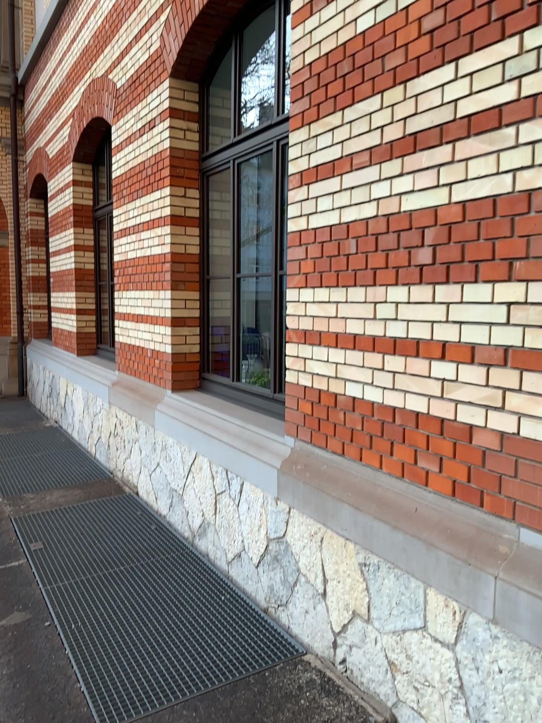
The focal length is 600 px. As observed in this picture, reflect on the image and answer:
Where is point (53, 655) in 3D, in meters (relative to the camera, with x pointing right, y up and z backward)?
(-1.00, -1.39, -2.77)

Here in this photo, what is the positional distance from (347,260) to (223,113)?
2269 mm

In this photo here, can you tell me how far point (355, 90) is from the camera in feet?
8.44

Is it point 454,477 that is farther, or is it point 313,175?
point 313,175

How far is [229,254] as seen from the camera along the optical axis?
4.36 meters

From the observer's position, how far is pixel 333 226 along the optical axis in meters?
2.76

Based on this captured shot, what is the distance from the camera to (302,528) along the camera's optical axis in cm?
292

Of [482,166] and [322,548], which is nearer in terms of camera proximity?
[482,166]

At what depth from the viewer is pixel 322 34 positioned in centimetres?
277

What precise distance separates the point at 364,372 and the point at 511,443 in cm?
78

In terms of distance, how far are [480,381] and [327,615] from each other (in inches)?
53.7

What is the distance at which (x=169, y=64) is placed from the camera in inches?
176

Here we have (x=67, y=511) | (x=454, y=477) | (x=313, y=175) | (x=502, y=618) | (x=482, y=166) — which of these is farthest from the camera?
(x=67, y=511)

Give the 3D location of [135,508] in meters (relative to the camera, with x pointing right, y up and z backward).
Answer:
(-1.05, -1.20, -4.66)

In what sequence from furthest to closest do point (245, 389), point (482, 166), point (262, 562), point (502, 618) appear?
1. point (245, 389)
2. point (262, 562)
3. point (482, 166)
4. point (502, 618)

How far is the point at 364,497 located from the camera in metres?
2.52

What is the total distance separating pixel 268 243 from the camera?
3.83 metres

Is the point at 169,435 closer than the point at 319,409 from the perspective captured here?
No

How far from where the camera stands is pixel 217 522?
3760 mm

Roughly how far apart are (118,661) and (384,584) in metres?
1.27

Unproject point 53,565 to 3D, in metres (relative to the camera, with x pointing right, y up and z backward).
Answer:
(-1.32, -1.29, -3.66)

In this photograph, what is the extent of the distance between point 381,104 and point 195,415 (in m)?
2.35

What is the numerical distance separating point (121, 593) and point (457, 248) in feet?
8.32
